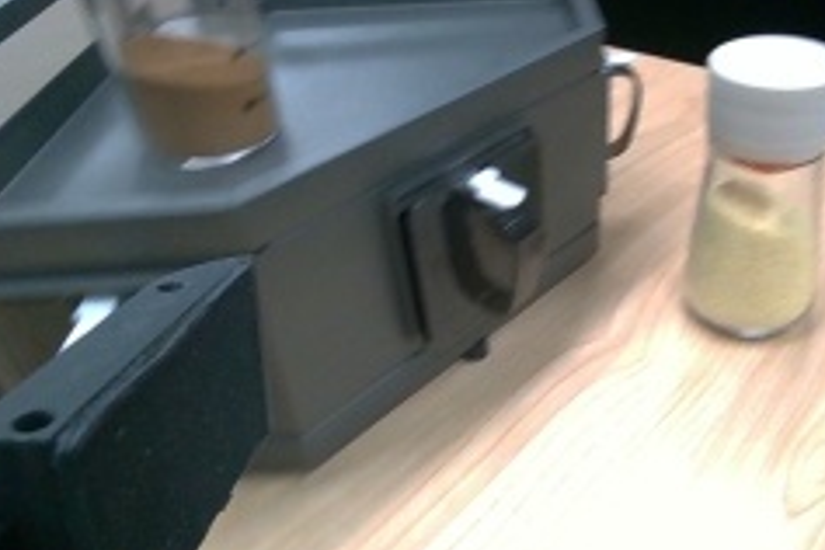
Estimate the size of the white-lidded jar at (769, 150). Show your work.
True size ≈ 16.2 cm
Edge pixels: (750, 334), (781, 36)
Size in pixels = √((781 - 750)² + (334 - 36)²) = 300 px
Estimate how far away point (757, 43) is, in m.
0.382
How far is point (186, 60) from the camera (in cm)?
30.7
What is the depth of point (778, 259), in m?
0.401
